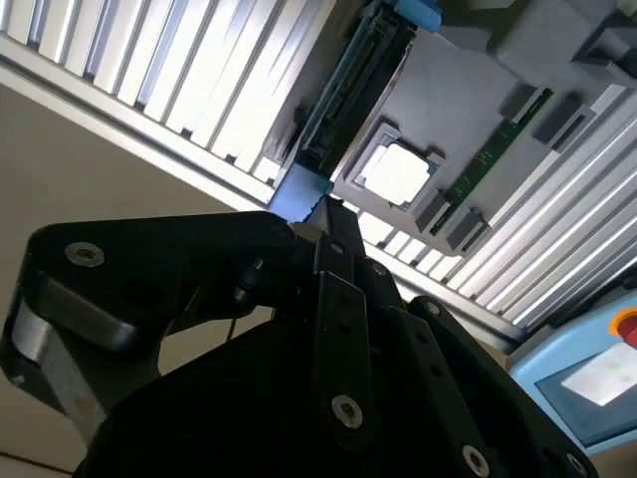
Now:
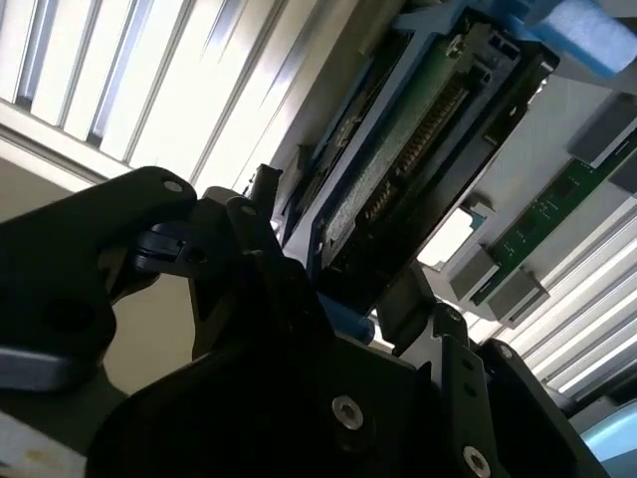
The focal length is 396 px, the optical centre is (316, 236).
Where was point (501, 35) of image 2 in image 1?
[389, 14]
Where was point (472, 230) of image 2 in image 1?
[429, 175]
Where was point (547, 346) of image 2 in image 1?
[500, 280]
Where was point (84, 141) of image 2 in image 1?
[131, 106]
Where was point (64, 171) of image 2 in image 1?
[115, 130]
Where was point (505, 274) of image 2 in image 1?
[454, 209]
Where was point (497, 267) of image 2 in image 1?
[448, 204]
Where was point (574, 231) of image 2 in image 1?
[511, 178]
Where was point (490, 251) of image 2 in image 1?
[445, 194]
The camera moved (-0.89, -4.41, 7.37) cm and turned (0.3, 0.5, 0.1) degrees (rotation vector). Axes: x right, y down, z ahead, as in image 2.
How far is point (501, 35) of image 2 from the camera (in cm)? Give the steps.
Match in image 1: (389, 14)
Lens distortion: small
Without the rotation = (389, 14) rotated by (-0.3, -0.5, -0.1) degrees = (385, 17)
Parallax in x = 385 - 501 = -116 px
Pixels from centre = 385 - 316 = 69 px
Depth = (focal length × move right - pixels from centre × move ahead) / parallax = (396 × (-0.89) - 69 × 7.37) / (-116) = (-352.44 - 508.53) / (-116) = -860.97 / (-116) = 7.4 cm
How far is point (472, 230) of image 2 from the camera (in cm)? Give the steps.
Match in image 1: (429, 175)
Lens distortion: small
Without the rotation = (429, 175) rotated by (-0.3, -0.5, -0.1) degrees = (425, 177)
Parallax in y = 177 - 230 = -53 px
Pixels from centre = 177 - 236 = -59 px
Depth = (focal length × move down - pixels from centre × move ahead) / parallax = (396 × (-4.41) - (-59) × 7.37) / (-53) = (-1746.36 - (-434.83)) / (-53) = -1311.53 / (-53) = 24.7 cm
